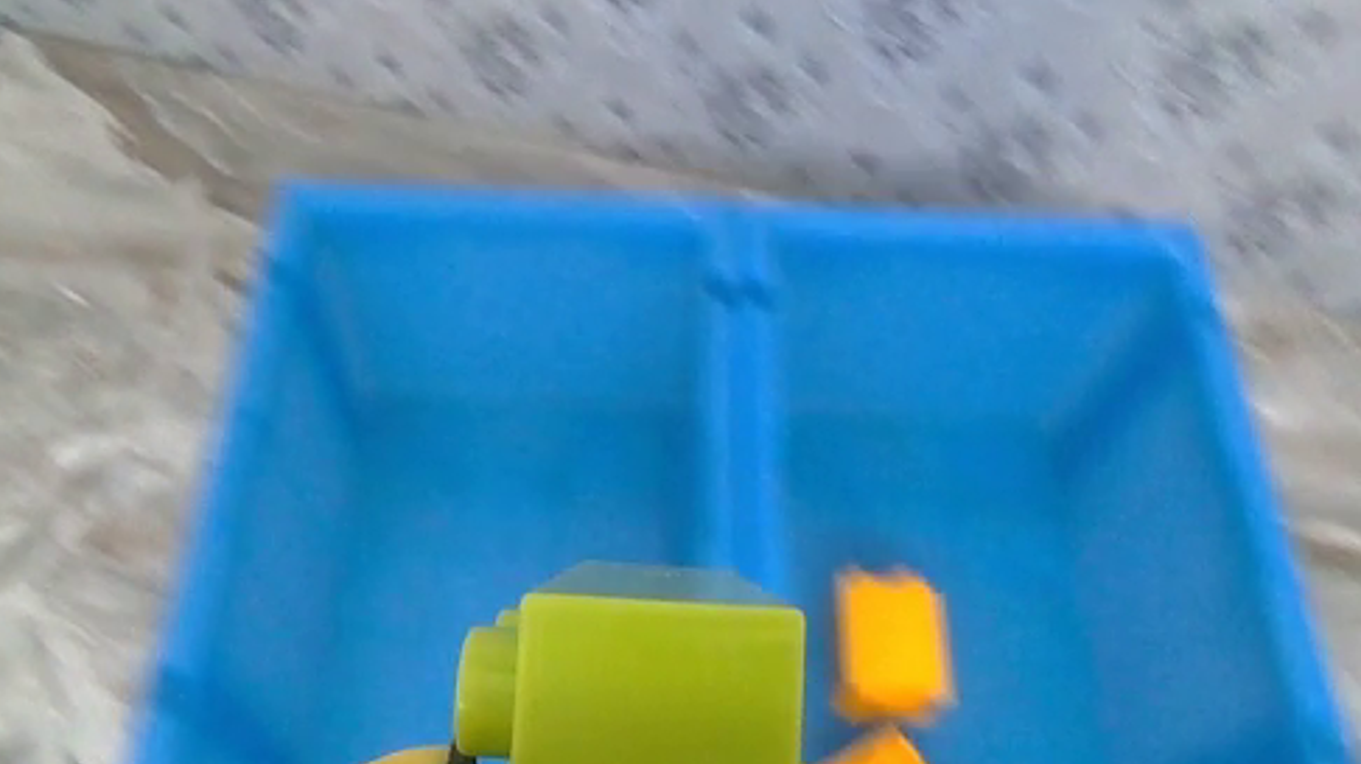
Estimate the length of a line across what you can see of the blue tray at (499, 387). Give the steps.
Real span ≈ 30.3 cm
Edges: (210, 487), (1312, 631)
Span in the image = √((1312 − 210)² + (631 − 487)²) = 1111 px
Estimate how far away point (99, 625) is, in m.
0.402
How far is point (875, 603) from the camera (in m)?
0.371
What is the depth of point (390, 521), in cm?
42.0
